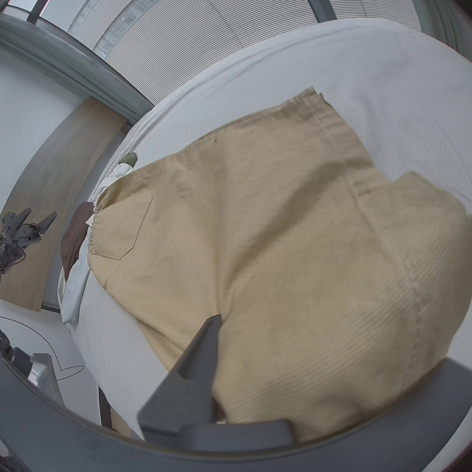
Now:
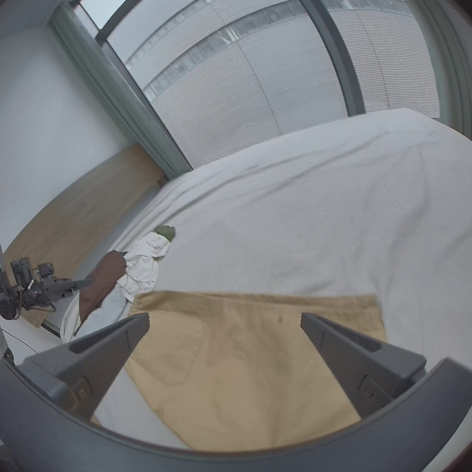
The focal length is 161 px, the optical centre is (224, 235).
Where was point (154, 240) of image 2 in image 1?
[117, 170]
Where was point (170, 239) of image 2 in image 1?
[132, 164]
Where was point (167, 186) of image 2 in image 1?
[131, 130]
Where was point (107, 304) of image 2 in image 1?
[83, 251]
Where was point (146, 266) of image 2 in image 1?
hidden
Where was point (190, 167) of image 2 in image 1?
[153, 105]
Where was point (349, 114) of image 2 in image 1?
[318, 23]
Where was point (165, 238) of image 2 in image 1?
[127, 165]
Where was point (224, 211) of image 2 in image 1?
[183, 114]
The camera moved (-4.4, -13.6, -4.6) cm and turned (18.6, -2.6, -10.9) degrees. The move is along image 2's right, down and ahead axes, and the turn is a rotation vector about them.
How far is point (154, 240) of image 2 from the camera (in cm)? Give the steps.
In image 1: (117, 170)
Lens distortion: too large to triangulate
Depth by eye ≈ 55.7 cm
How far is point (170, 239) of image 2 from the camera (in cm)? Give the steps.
In image 1: (132, 164)
Lens distortion: too large to triangulate
Depth by eye ≈ 57.0 cm
